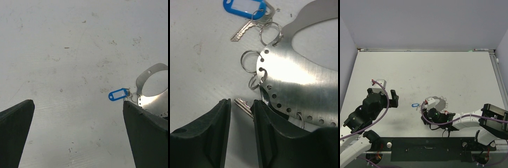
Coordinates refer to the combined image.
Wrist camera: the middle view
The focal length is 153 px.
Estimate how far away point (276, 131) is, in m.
0.068
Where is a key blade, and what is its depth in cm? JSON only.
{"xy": [244, 107], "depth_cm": 15.5}
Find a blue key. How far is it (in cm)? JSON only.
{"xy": [244, 8], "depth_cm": 15.9}
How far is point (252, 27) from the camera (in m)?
0.156
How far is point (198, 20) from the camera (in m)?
0.173
